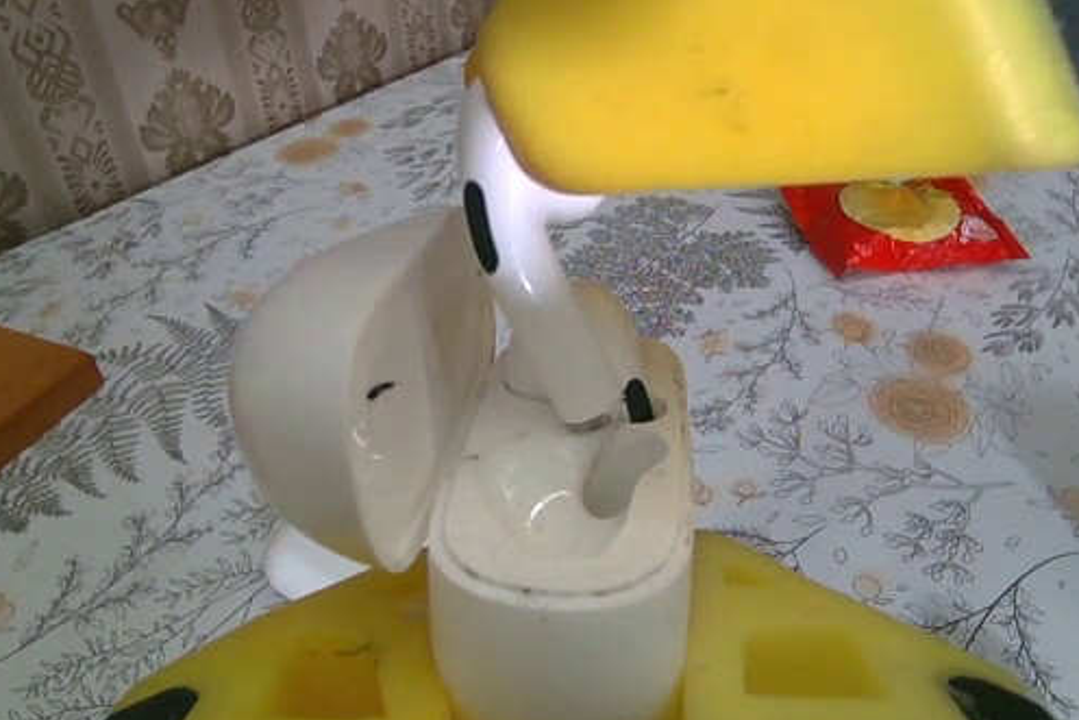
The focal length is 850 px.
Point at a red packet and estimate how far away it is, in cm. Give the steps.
Position in the image: (923, 222)
Opposite edges: (801, 231), (999, 220)
Span in the image = sqrt((999 - 801)^2 + (231 - 220)^2) = 198 px
Physical span: about 10.2 cm
Distance from the camera = focal length * physical span / span in the image = 850 * 10.2 / 198 = 43.8 cm
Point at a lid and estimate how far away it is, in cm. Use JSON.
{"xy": [362, 362], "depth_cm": 6.2}
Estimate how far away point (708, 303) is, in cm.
41.5
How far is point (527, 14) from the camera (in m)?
0.062
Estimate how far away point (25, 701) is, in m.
0.257
